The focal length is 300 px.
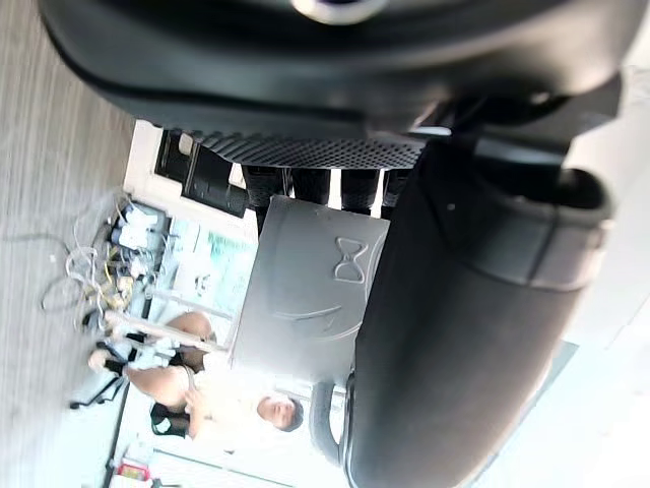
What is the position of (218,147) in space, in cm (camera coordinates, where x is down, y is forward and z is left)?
(-2.9, 8.1, 3.2)

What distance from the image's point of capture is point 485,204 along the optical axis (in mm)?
44

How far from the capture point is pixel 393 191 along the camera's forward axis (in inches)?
4.75

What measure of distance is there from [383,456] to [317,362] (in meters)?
0.04

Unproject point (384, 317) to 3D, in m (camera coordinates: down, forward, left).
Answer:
(0.012, 0.061, -0.009)

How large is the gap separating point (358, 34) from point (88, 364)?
231.4 cm

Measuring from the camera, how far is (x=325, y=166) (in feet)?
0.30

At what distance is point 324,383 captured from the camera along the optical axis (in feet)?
0.32

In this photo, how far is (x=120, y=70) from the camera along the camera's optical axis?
4.7 cm

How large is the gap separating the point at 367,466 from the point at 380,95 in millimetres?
76

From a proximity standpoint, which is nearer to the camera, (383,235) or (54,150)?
(383,235)

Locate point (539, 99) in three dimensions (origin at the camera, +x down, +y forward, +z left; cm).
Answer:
(-2.4, 4.6, -3.0)

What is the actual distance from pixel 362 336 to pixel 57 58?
1.33m

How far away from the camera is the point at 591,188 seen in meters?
0.05

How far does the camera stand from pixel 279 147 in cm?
8.0

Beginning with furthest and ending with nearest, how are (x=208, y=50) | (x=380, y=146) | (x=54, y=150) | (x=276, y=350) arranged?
1. (x=54, y=150)
2. (x=276, y=350)
3. (x=380, y=146)
4. (x=208, y=50)

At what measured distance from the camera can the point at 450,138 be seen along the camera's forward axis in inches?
1.99

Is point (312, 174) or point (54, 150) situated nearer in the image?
point (312, 174)

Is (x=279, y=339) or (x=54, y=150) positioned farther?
(x=54, y=150)

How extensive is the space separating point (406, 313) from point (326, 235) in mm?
62

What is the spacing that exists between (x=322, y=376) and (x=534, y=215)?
8.0 cm

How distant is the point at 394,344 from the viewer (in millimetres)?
58

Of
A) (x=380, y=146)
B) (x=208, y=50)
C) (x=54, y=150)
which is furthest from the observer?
(x=54, y=150)
